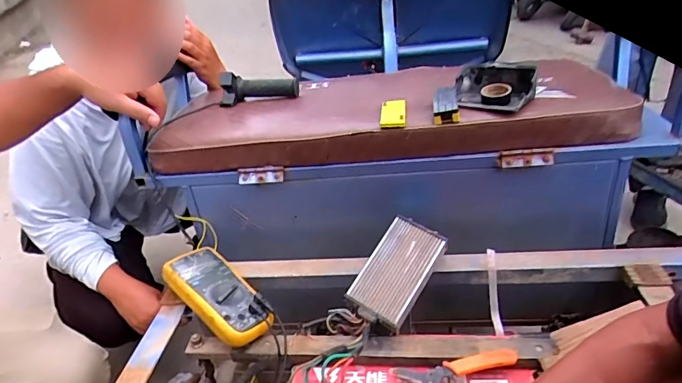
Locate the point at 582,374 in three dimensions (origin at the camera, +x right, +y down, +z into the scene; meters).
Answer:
(0.182, 0.138, 0.341)

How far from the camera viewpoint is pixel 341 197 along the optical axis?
0.741m

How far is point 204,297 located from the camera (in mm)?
633

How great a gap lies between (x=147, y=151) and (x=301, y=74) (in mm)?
706

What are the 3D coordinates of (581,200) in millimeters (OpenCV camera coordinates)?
(374, 14, 703)

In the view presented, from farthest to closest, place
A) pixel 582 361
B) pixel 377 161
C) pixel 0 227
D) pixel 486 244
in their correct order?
pixel 0 227
pixel 486 244
pixel 377 161
pixel 582 361

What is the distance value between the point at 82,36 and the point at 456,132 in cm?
76.8

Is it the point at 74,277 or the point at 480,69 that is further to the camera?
the point at 74,277

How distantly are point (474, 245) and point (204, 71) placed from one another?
0.609 metres

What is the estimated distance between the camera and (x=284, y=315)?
77.4 centimetres

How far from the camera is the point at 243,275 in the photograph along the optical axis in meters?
0.720

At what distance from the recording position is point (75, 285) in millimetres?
923

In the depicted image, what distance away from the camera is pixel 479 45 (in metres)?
1.249

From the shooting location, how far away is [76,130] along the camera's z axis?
88.5 cm

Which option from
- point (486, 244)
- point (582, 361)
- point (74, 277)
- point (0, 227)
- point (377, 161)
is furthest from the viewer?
point (0, 227)

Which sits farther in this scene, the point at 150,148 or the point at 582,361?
the point at 150,148

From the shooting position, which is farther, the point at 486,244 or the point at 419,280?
the point at 486,244

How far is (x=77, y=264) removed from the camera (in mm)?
886

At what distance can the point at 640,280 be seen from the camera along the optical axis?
600 mm

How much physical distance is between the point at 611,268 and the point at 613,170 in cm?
14.3

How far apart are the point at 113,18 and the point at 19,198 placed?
1.308 feet

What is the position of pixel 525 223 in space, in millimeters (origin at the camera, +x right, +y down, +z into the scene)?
(302, 53, 740)

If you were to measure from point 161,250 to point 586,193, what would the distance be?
1096mm
